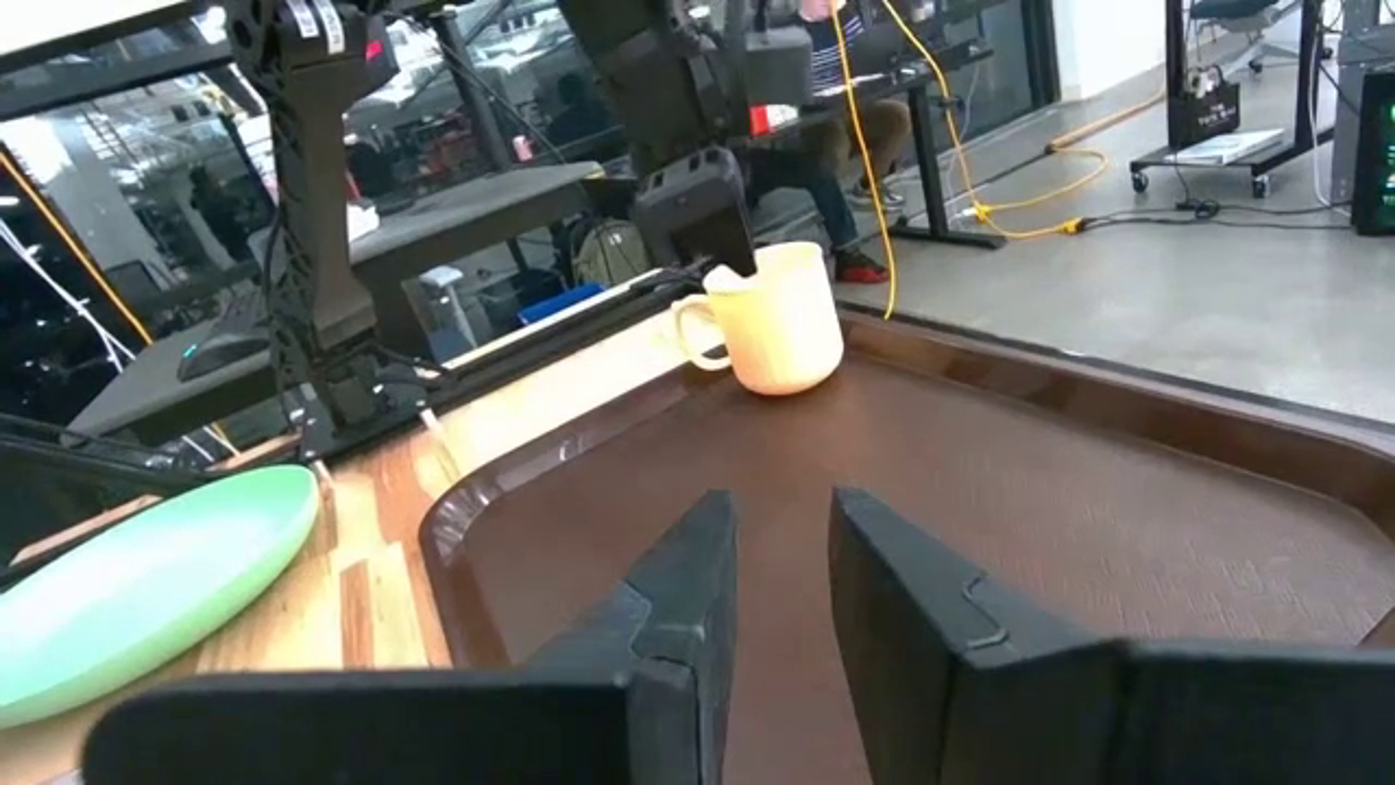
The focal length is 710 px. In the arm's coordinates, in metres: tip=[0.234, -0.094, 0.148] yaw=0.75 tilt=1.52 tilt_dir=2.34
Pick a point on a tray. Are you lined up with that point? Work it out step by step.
Tray: at (1160, 502)
Going straight down, the gripper lands: below the image
Error right in the image ≈ 0.147 m
Error up in the image ≈ 0.174 m
Image right, in the arm's axes = (cos(yaw), sin(yaw)) = (cos(0.75), sin(0.75)) = (0.732, 0.682)
Image up, in the arm's axes = (-sin(yaw), cos(yaw)) = (-0.682, 0.732)
Move = error right × image right + error up × image up = 0.147 × (0.732, 0.682) + 0.174 × (-0.682, 0.732) = (-0.011, 0.228) m
Target = tip + move = (0.234, -0.094) + (-0.011, 0.228) = (0.223, 0.134) m
Distance to move = √((-0.011)² + 0.228²) = 0.228 m
Lined up (within 0.02 m)? 0.228 ≥ 0.02, so no
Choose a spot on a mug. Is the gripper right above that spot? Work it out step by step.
Mug: at (772, 312)
Going straight down, the gripper lands: below the image
Error right in the image ≈ 0.004 m
Error up in the image ≈ 0.369 m
Image right, in the arm's axes = (cos(yaw), sin(yaw)) = (cos(0.75), sin(0.75)) = (0.732, 0.682)
Image up, in the arm's axes = (-sin(yaw), cos(yaw)) = (-0.682, 0.732)
Move = error right × image right + error up × image up = 0.004 × (0.732, 0.682) + 0.369 × (-0.682, 0.732) = (-0.249, 0.273) m
Target = tip + move = (0.234, -0.094) + (-0.249, 0.273) = (-0.015, 0.179) m
Distance to move = √((-0.249)² + 0.273²) = 0.369 m
Lined up (within 0.02 m)? 0.369 ≥ 0.02, so no
